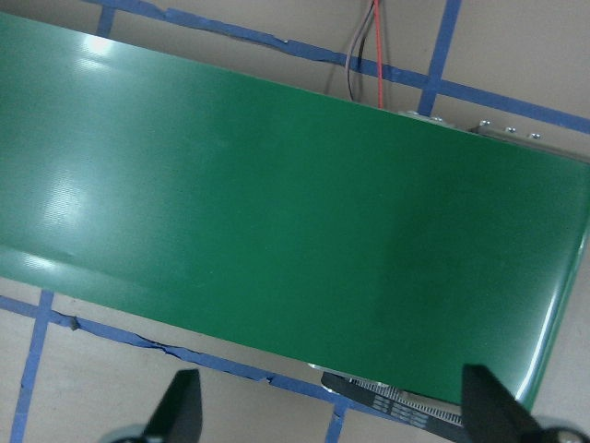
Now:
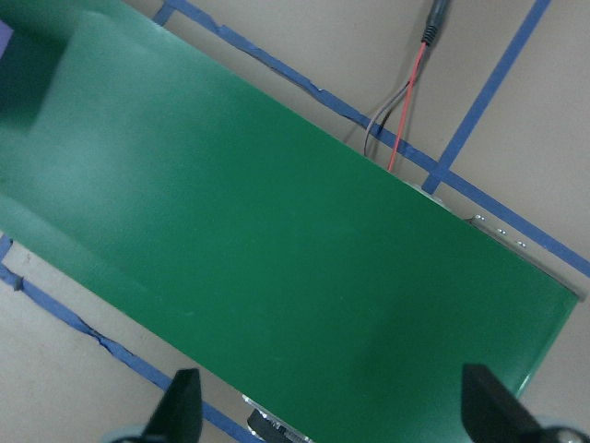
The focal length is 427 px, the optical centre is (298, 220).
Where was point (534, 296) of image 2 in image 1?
[562, 184]
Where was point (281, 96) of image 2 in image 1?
[249, 62]
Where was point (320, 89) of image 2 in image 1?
[286, 41]
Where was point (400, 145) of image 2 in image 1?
[384, 70]
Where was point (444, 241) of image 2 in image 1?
[456, 159]
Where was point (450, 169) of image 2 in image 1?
[442, 78]
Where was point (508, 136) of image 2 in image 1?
[493, 22]
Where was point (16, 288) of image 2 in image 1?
[73, 328]
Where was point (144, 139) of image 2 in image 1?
[132, 158]
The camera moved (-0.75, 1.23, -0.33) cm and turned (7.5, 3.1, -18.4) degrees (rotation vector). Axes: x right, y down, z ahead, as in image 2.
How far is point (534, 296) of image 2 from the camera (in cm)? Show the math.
Match in image 1: (562, 184)
Lens distortion: small
Corrected for the turn = (562, 184) rotated by (-7.5, -3.1, 18.4) degrees = (523, 319)
Disparity in y = 319 − 296 = 23 px
Pixels from centre = 319 − 220 = 99 px
Depth = (focal length × move down − pixels from centre × move ahead) / disparity = (427 × 1.23 − 99 × (-0.33)) / 23 = (525.21 − (-32.67)) / 23 = 557.88 / 23 = 24.3 cm
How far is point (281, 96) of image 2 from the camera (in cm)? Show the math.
Match in image 1: (249, 62)
Lens distortion: small
Corrected for the turn = (249, 62) rotated by (-7.5, -3.1, 18.4) degrees = (270, 111)
Disparity in y = 111 − 96 = 15 px
Pixels from centre = 111 − 220 = -109 px
Depth = (focal length × move down − pixels from centre × move ahead) / disparity = (427 × 1.23 − (-109) × (-0.33)) / 15 = (525.21 − 35.97) / 15 = 489.24 / 15 = 32.6 cm
